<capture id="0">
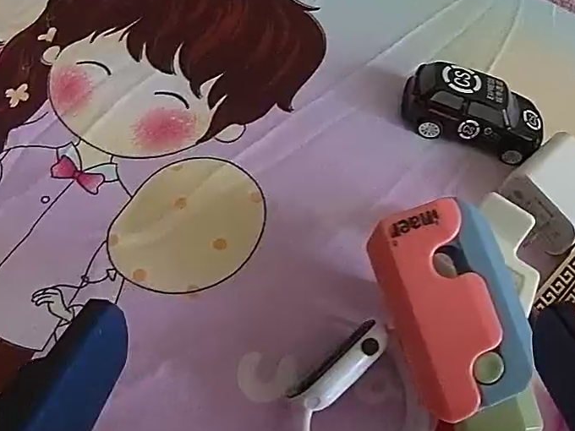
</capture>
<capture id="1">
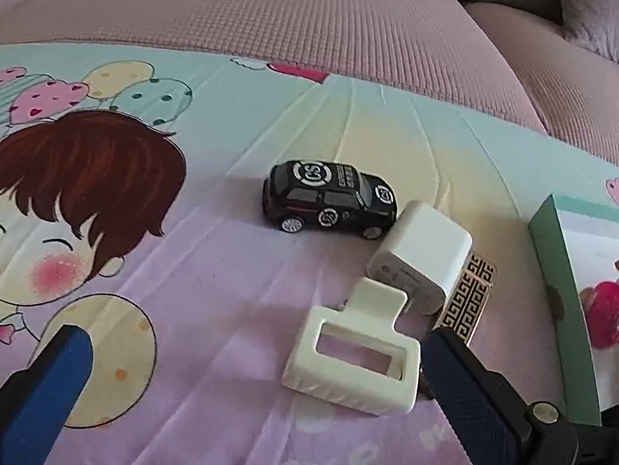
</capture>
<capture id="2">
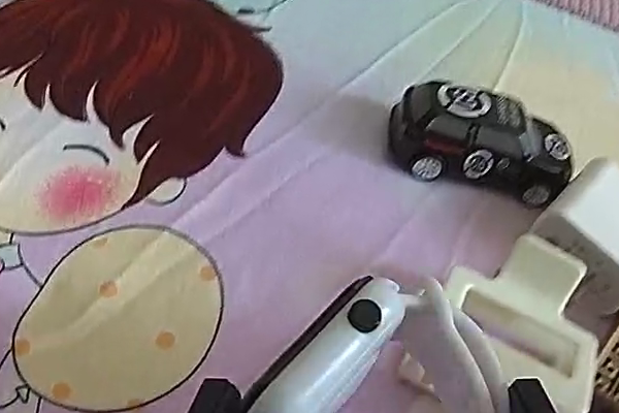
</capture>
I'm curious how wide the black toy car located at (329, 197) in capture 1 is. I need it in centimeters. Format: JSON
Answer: {"value_cm": 3.5}
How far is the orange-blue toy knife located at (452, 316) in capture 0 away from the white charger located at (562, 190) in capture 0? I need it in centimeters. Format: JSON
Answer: {"value_cm": 9.4}
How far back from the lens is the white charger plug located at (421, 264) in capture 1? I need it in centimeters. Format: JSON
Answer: {"value_cm": 16.6}
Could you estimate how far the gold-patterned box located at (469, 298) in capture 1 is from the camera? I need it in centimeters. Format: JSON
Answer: {"value_cm": 16.8}
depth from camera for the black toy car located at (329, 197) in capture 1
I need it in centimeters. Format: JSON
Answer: {"value_cm": 18.8}
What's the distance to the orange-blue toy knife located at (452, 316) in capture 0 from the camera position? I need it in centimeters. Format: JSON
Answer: {"value_cm": 15.2}
